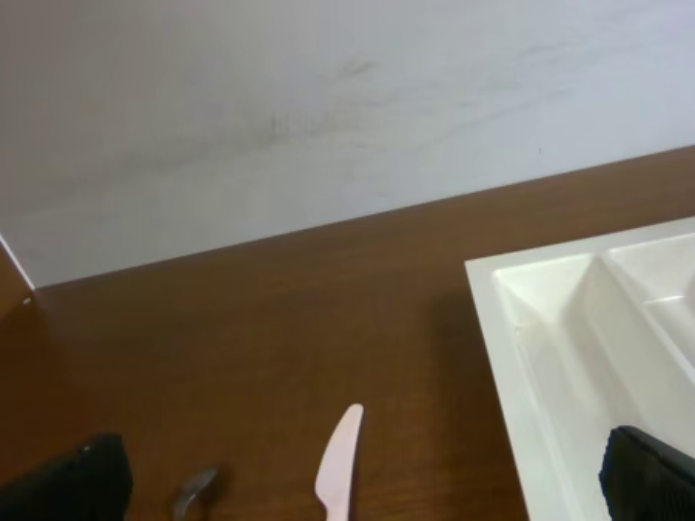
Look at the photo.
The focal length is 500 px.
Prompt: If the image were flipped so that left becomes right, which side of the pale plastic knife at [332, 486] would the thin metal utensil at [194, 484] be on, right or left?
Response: right

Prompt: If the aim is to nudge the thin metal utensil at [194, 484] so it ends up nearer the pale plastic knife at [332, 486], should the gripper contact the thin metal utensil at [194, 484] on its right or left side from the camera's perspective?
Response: left

